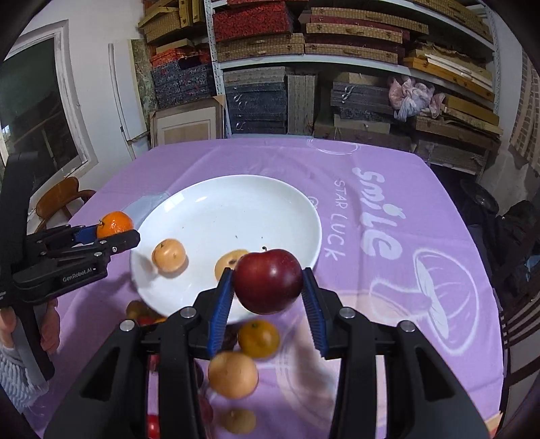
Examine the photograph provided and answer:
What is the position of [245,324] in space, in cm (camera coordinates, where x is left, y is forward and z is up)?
(1.9, 16.9, -9.1)

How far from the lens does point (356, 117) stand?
3.313ft

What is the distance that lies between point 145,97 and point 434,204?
1.820 meters

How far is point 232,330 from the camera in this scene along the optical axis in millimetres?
172

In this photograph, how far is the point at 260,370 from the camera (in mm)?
159

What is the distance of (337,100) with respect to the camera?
39.06 inches

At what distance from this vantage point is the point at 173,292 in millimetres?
218

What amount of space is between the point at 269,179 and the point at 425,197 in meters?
0.317

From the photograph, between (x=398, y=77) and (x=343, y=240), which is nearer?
(x=343, y=240)

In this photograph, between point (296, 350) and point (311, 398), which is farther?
point (296, 350)

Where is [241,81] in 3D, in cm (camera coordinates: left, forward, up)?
(15.4, 108.1, 88.2)

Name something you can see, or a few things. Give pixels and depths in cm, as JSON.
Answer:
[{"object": "orange", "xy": [115, 223], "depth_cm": 17.5}, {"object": "dark red apple", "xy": [268, 281], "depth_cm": 10.2}, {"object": "plate", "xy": [229, 206], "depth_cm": 33.7}, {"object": "purple tablecloth", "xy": [388, 188], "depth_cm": 35.5}]

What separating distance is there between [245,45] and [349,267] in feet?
4.162

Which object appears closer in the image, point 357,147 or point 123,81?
point 357,147

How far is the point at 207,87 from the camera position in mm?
1169

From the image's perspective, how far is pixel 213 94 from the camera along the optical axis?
1.191 m

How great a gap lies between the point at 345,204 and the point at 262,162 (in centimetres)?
22.5

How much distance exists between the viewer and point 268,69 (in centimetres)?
99.9
